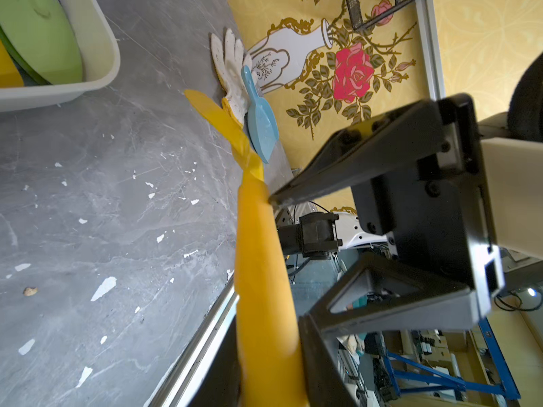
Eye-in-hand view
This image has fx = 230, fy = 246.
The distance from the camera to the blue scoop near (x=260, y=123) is 0.53 m.
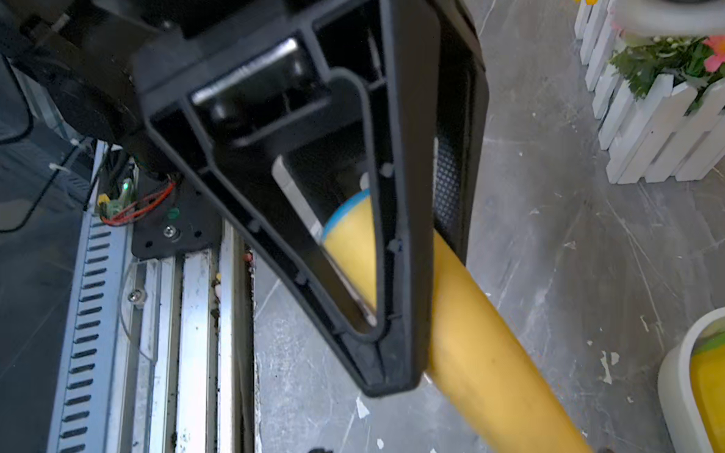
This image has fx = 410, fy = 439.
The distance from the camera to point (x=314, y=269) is 0.11 m.
